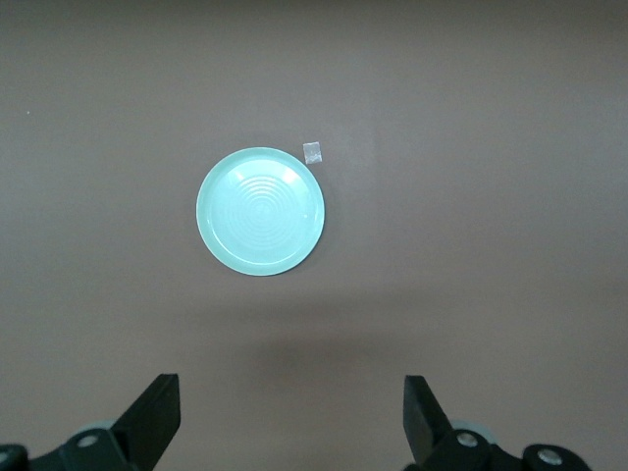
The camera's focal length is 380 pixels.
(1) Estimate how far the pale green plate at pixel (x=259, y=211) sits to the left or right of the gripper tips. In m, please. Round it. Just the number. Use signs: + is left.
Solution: 0.07
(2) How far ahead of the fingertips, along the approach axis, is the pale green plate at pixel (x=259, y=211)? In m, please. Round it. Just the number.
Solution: 0.40
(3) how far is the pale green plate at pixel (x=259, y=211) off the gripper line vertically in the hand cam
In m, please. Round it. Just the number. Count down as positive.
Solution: -0.07
